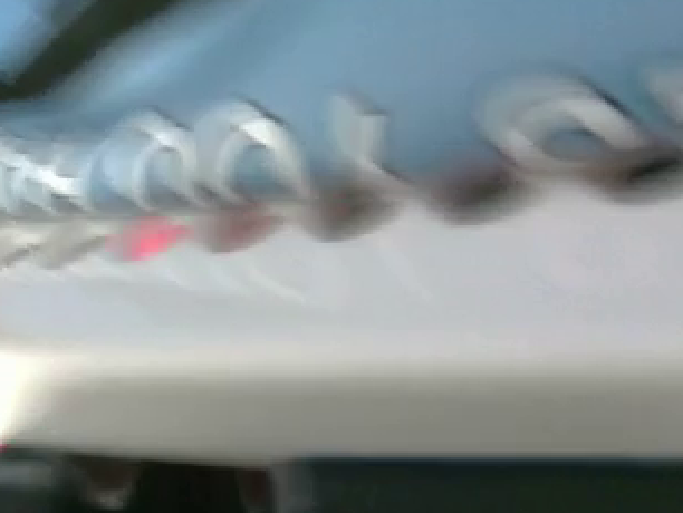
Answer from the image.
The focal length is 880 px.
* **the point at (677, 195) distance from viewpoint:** 5.6cm.
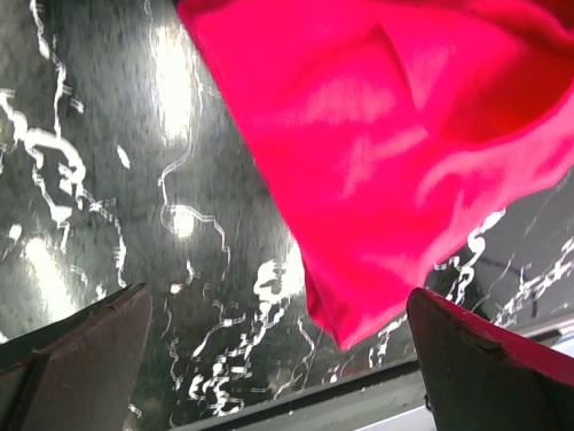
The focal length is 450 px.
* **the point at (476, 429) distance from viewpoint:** 9.4cm.
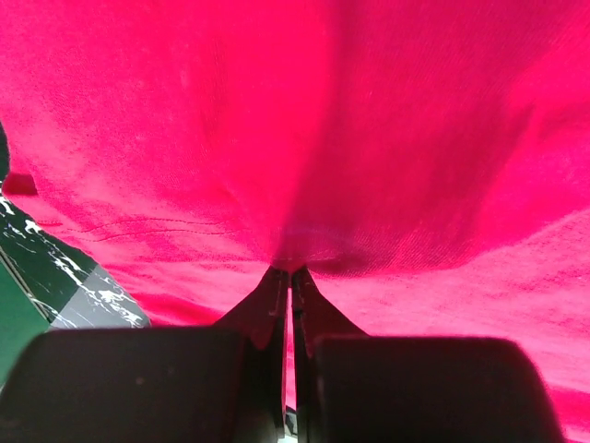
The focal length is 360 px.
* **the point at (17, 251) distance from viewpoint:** 26.1cm.
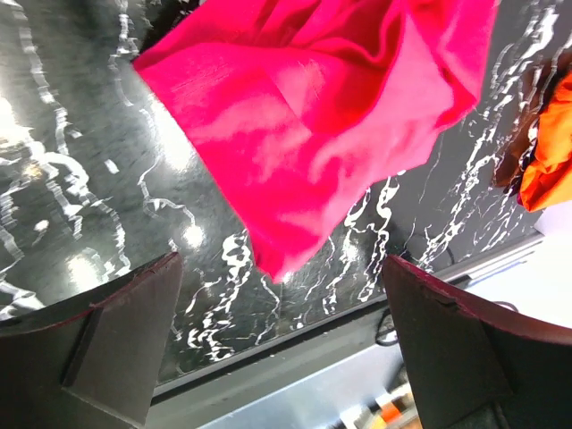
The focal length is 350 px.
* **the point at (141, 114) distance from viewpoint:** 20.6cm.
